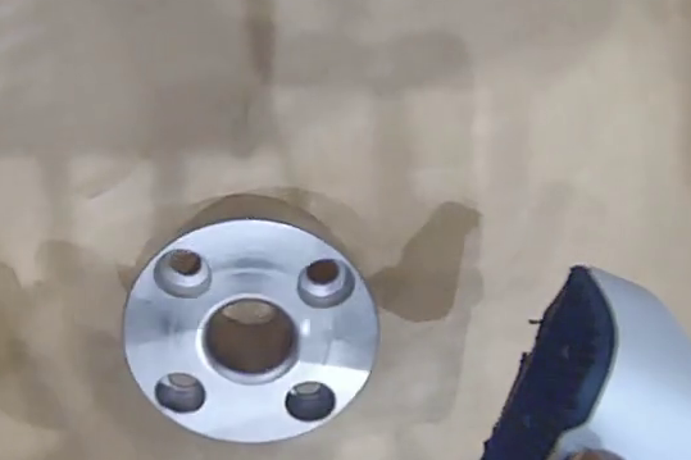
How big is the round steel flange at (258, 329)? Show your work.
Physical span: about 5.4 cm
Edge pixels: (123, 329), (377, 329)
Span in the image = 377 - 123 = 254 px
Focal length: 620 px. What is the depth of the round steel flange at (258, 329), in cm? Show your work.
Depth = focal length * physical span / span in the image = 620 * 5.4 / 254 = 13.2 cm
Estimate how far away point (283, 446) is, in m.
0.17
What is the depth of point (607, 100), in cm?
12.8
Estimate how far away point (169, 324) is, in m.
0.13
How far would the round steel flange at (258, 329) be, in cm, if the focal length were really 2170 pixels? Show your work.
Depth = focal length * physical span / span in the image = 2170 * 5.4 / 254 = 46.1 cm
